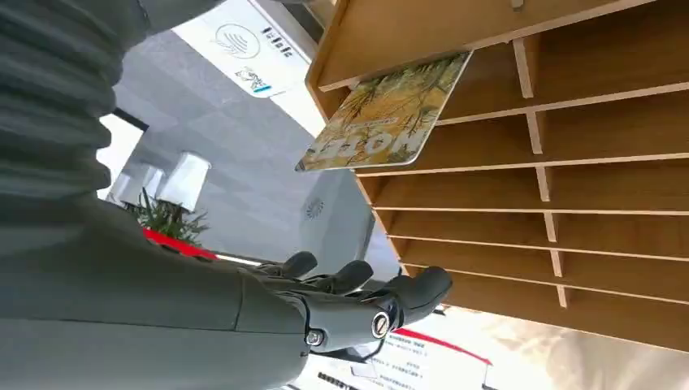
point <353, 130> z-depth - 0.126 meters
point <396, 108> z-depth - 0.120 meters
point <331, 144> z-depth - 0.128 meters
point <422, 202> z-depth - 0.189 meters
